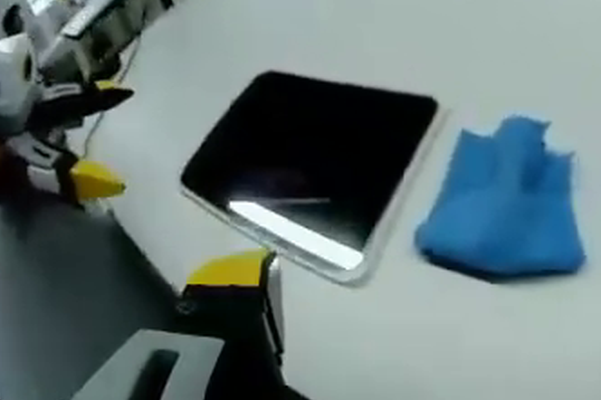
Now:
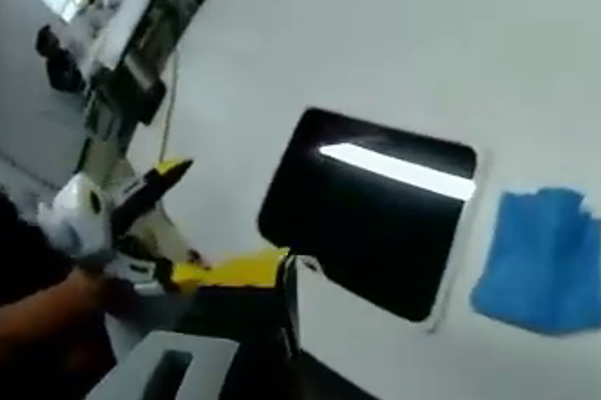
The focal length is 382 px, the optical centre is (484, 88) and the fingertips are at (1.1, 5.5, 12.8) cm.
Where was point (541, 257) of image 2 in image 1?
[502, 187]
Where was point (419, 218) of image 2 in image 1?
[363, 159]
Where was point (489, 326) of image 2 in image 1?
[434, 274]
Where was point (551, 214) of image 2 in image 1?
[513, 144]
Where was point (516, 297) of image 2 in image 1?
[471, 234]
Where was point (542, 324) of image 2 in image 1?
[504, 263]
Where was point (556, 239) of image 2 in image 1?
[519, 170]
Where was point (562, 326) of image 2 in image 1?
[528, 266]
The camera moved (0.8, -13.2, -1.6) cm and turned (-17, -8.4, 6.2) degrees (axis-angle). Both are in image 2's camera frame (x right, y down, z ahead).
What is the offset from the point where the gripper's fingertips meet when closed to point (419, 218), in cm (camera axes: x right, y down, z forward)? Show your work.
Same point in image 1: (363, 159)
Lens distortion: small
With the camera's turn undone = (363, 159) rotated by (17, 8.4, -6.2) degrees = (426, 53)
Disparity in y = 53 − 218 = -165 px
Pixels from centre = 53 − 88 = -35 px
Depth = (focal length × move down − pixels from centre × move ahead) / disparity = (382 × (-13.2) − (-35) × (-1.6)) / (-165) = (-5042.4 − 56) / (-165) = -5098.4 / (-165) = 30.9 cm
Right of the camera ≈ -5.5 cm
Down from the camera ≈ 11.0 cm
From the fingertips = (right, down, depth) − fingertips = (-5.5, 11.0, 30.9) − (1.1, 5.5, 12.8) = (-6.6, 5.5, 18.1) cm
Would closing now pinch that exact spot? no
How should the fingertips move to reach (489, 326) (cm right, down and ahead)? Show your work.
Same point in image 1: (434, 274)
Lens distortion: too large to triangulate
Estimated depth ≈ 24.8 cm
Right of the camera ≈ 0.4 cm
Down from the camera ≈ 17.9 cm
From the fingertips = (right, down, depth) − fingertips = (0.4, 17.9, 24.8) − (1.1, 5.5, 12.8) = (-0.7, 12.4, 12.0) cm
Would closing now pinch that exact spot? no
